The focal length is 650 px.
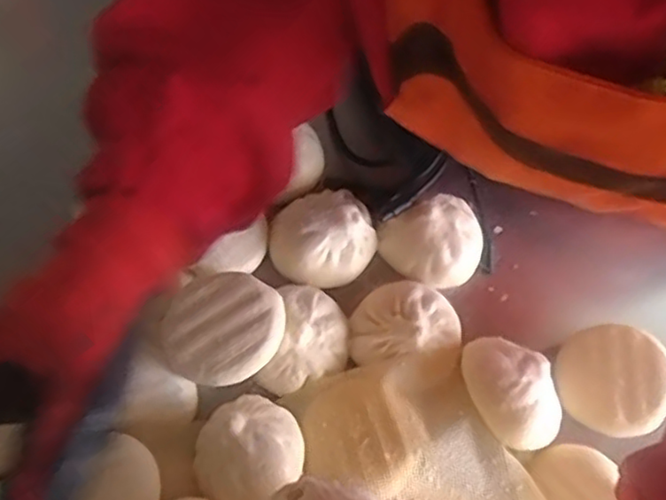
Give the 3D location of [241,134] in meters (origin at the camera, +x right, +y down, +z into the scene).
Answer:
(-0.041, -0.051, 0.288)

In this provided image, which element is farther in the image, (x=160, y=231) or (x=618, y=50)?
(x=160, y=231)

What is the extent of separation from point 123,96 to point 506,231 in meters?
0.353

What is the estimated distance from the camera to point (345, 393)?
0.453 m

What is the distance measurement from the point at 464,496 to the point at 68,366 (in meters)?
0.305

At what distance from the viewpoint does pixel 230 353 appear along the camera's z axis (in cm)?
41.4

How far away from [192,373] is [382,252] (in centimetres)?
17.0

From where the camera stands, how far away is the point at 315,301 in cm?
46.5

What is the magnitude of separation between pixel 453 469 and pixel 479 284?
14.7 centimetres

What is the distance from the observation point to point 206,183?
27.5cm

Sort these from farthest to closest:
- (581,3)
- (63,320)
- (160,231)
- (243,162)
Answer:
(243,162), (160,231), (63,320), (581,3)

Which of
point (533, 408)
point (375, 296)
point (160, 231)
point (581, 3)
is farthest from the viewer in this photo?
point (375, 296)

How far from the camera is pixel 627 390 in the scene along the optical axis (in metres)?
0.457

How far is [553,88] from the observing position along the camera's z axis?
23.8 cm

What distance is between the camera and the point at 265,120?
0.300 m

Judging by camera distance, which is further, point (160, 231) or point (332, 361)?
point (332, 361)

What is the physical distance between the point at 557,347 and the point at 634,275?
0.090m

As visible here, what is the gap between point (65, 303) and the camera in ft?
0.750

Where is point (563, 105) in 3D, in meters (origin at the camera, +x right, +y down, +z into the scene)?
(0.085, -0.053, 0.244)

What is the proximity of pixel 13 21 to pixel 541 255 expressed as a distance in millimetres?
550

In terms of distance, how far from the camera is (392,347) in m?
0.461

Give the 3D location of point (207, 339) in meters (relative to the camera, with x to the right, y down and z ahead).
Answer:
(-0.081, 0.057, 0.415)
